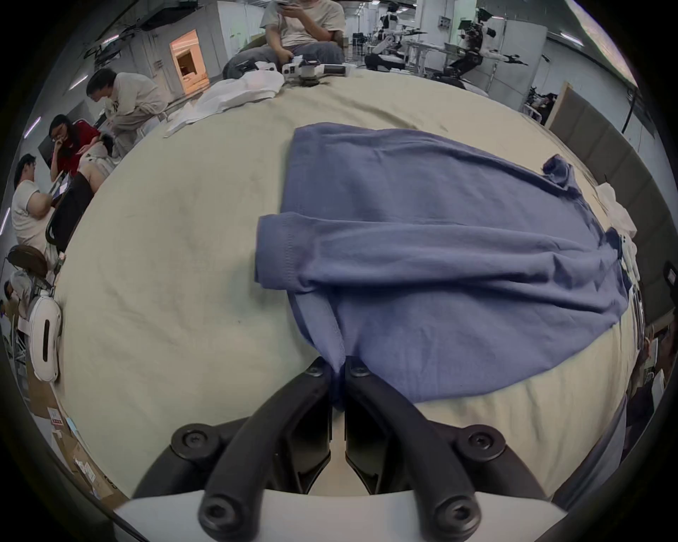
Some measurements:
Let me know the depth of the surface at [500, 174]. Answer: 0.174 m.
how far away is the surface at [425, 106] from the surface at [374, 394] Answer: 0.450 m.
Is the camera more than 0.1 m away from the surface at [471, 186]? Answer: Yep.
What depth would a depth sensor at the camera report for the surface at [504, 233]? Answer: 0.133 m.
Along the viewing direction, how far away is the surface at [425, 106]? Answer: 0.276 m.
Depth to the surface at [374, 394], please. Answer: 0.071 m.
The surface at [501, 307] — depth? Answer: 0.132 m.
